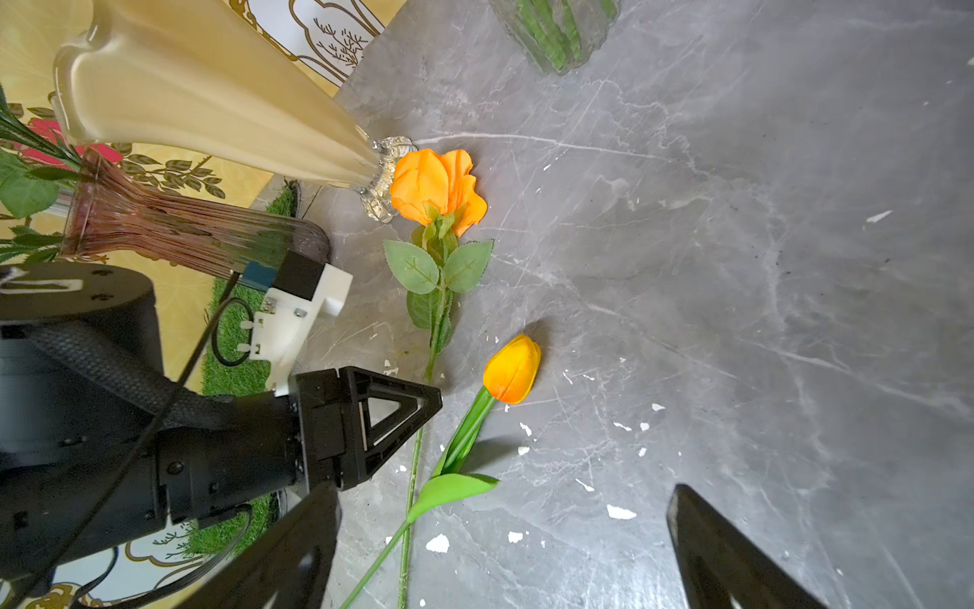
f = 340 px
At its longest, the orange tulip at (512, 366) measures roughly 0.044 m.
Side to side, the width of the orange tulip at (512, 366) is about 0.031 m.
